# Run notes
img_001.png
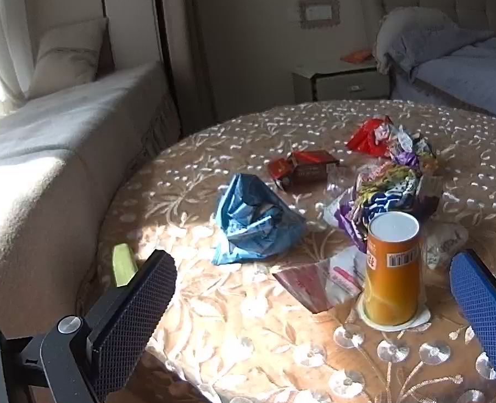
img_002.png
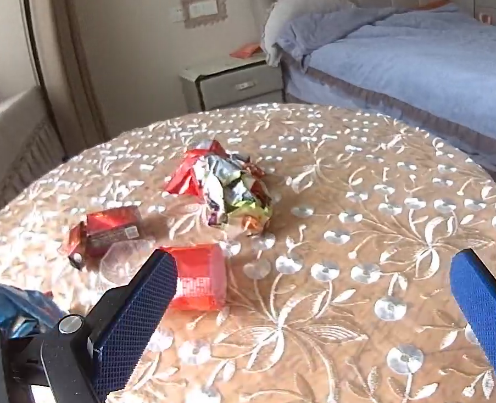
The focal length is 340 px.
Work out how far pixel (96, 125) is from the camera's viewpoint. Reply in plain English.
Looks like 65.3 inches.
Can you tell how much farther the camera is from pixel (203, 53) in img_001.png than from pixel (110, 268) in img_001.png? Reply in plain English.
That's about 55.9 inches.
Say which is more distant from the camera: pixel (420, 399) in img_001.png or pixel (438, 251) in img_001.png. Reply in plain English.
It's pixel (438, 251) in img_001.png.
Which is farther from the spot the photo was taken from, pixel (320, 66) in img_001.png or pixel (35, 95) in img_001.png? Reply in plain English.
I think pixel (320, 66) in img_001.png.
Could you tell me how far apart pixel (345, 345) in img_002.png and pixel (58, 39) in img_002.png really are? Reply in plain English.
Around 59.8 inches.
